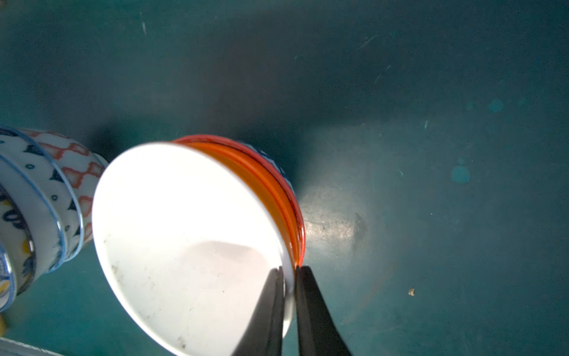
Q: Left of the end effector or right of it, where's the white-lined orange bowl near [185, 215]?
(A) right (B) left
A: (B) left
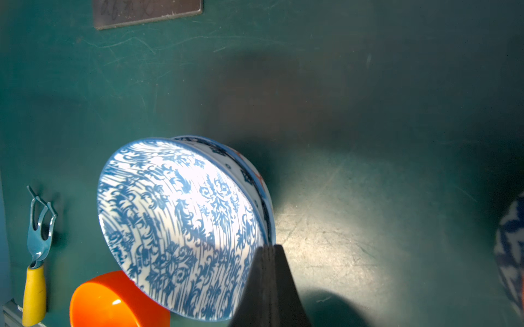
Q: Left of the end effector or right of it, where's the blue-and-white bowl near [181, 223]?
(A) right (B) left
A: (B) left
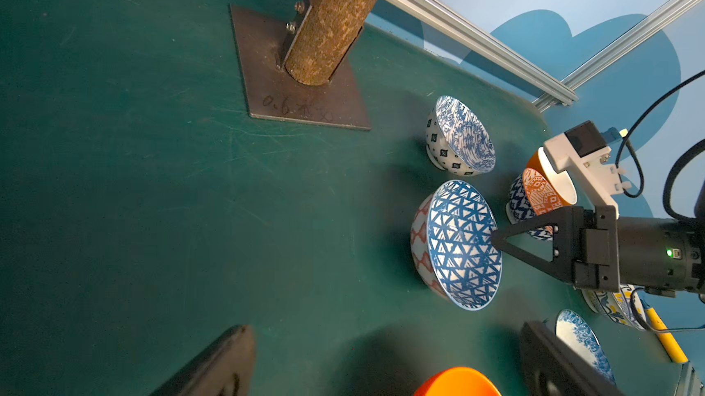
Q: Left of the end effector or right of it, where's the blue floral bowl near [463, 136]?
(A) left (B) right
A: (B) right
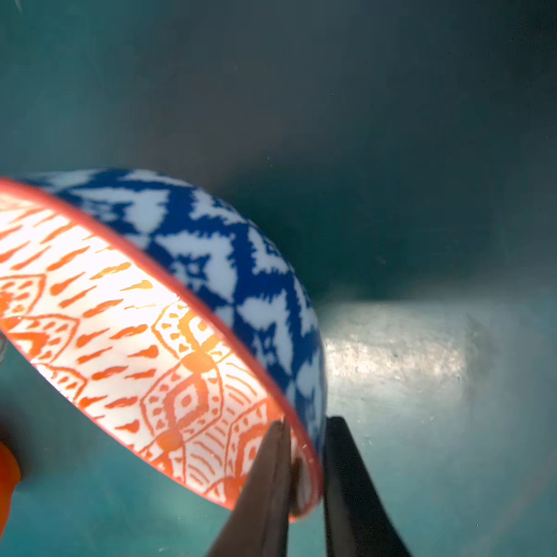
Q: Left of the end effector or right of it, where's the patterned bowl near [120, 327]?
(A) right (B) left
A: (B) left
